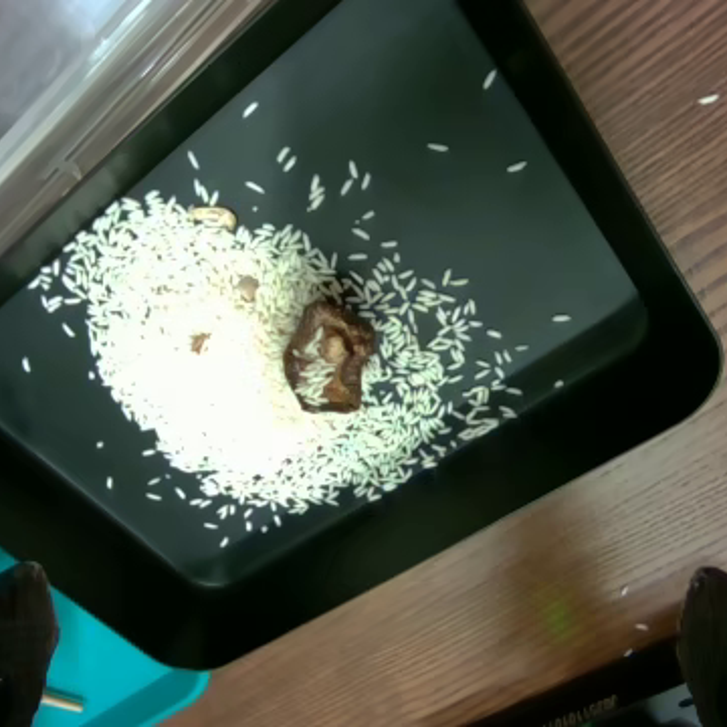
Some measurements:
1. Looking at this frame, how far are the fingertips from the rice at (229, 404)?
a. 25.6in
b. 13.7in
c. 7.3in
c
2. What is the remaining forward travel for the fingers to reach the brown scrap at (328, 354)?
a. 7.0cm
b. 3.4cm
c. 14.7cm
c
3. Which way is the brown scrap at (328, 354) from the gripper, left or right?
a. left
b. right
a
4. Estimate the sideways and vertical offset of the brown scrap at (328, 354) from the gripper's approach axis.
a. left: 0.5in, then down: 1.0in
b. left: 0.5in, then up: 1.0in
a
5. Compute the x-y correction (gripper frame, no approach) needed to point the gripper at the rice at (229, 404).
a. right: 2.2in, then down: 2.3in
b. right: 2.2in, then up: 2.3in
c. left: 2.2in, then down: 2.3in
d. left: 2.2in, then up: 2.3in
c
